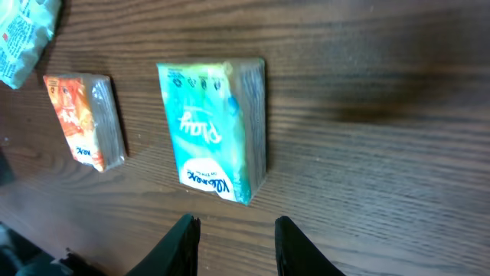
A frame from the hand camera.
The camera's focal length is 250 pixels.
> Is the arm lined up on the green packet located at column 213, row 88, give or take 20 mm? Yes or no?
No
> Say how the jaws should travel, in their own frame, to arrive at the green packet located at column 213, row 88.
14 mm to the left, 44 mm up, 40 mm forward
